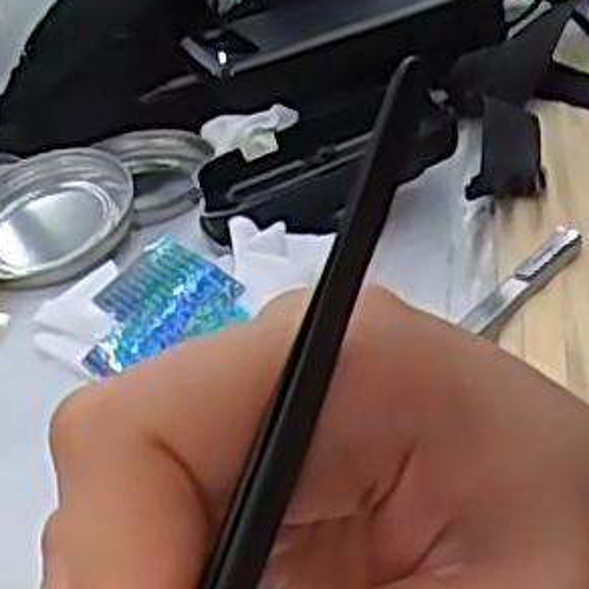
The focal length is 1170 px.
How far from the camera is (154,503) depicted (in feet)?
0.459

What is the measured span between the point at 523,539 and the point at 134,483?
59 mm

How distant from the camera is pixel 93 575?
140mm

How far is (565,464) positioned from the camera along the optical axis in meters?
0.168

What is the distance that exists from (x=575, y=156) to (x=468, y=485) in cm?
36.9

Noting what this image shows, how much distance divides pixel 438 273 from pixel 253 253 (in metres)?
0.076

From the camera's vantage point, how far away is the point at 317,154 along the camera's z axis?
51.5 cm

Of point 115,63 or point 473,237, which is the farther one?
point 115,63

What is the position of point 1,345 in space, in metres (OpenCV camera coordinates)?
(-0.111, 0.019, 0.455)

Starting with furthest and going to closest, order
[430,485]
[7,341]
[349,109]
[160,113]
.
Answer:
1. [160,113]
2. [349,109]
3. [7,341]
4. [430,485]

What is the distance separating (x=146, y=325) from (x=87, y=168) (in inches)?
5.44

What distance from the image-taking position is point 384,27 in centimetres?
57.0

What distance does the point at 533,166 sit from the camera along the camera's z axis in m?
0.475

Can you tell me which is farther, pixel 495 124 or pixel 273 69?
pixel 273 69

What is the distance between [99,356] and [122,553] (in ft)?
0.968

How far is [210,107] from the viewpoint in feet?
1.841

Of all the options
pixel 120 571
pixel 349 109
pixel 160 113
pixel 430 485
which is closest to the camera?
pixel 120 571

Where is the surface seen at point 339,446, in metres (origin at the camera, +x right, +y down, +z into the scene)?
(0.006, 0.020, 0.156)

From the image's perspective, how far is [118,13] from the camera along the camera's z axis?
0.607 m

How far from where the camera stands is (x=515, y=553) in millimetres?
166

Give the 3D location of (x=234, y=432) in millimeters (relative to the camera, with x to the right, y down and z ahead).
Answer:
(-7, 17, 145)

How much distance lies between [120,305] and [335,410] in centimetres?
30.3

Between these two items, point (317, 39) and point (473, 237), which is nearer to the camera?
point (473, 237)
